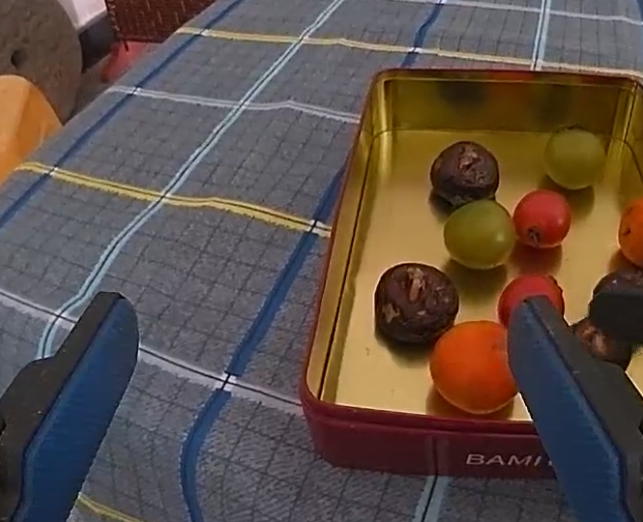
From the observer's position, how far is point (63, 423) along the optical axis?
8.4cm

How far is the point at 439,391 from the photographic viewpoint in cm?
24.3

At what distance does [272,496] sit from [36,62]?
1.61m

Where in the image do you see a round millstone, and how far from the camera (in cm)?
[8, 47], 139.0 cm

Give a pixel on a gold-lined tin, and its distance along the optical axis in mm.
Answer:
(511, 90), 352 mm

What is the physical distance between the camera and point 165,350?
28.8 centimetres

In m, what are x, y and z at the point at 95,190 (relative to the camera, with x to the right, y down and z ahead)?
(-0.153, -0.043, 0.381)

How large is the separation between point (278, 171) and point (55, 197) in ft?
0.51

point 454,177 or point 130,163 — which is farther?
point 130,163

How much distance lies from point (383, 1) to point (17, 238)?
1.333 feet

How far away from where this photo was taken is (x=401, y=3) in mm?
536

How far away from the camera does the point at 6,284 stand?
32.5 centimetres

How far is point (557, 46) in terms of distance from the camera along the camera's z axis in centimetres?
45.2

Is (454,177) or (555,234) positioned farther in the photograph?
(454,177)

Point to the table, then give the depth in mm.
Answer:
(219, 163), 386 mm

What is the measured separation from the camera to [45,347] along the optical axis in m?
0.29

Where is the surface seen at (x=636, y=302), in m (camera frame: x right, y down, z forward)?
(0.095, 0.016, 0.163)

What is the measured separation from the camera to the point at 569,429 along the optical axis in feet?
0.28

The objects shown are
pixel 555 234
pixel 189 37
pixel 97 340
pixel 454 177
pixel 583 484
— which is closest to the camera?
pixel 583 484

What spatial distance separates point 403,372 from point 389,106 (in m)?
0.18
